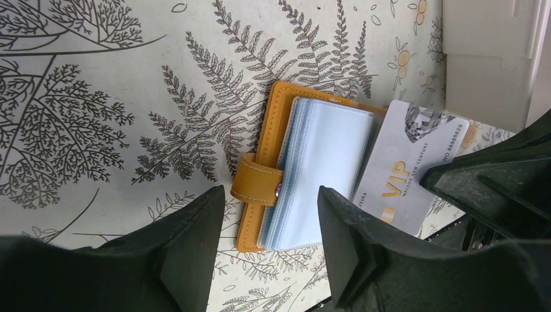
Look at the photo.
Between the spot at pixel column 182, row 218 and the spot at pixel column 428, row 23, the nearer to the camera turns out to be the spot at pixel column 182, row 218.
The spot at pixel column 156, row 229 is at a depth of 8.7 cm.
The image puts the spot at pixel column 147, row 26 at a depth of 11.2 cm.
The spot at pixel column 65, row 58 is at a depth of 10.1 cm.
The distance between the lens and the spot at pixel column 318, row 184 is 17.1 cm.
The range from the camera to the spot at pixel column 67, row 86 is 10.4 cm.
